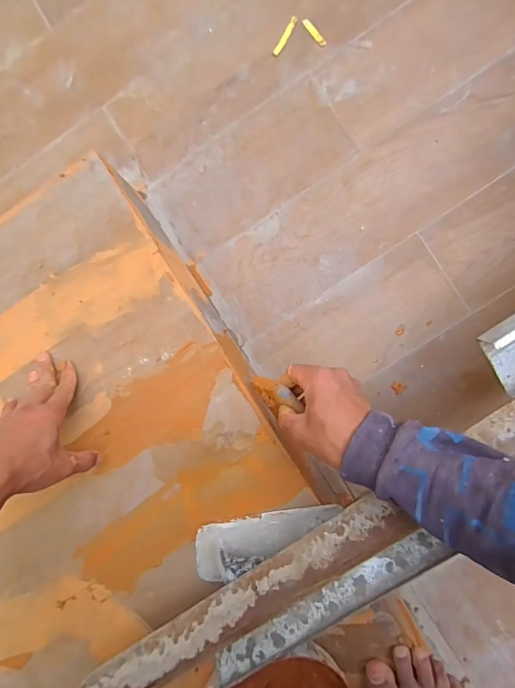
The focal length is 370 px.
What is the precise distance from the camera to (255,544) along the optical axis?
0.437 m

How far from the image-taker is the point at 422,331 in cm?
56.5

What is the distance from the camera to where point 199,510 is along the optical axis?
0.446 meters

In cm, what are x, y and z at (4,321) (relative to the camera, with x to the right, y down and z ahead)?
(-31.8, -2.8, 46.5)

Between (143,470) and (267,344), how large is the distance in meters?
0.255

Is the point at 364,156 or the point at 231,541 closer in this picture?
the point at 231,541

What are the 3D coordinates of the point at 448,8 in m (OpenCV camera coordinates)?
(0.288, -0.507, 0.560)

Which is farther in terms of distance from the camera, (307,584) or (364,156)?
(364,156)

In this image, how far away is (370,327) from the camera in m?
0.574

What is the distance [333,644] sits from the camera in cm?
43.7

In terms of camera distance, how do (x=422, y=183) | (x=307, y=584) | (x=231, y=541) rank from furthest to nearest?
1. (x=422, y=183)
2. (x=231, y=541)
3. (x=307, y=584)

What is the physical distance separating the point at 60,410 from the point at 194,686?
1.208 feet

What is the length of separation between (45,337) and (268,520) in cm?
35.3

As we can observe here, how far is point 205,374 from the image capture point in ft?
1.467

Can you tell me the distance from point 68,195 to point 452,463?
1.644 ft

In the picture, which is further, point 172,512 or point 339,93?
point 339,93

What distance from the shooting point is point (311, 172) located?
0.578 meters

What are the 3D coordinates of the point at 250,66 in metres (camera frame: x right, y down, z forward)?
(-0.011, -0.436, 0.583)

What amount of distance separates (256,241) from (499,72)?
0.438m

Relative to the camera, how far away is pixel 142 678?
37.3 centimetres

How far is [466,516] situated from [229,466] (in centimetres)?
25.8

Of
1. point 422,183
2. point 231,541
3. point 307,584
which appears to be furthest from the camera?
point 422,183

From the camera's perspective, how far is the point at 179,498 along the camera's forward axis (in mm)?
448
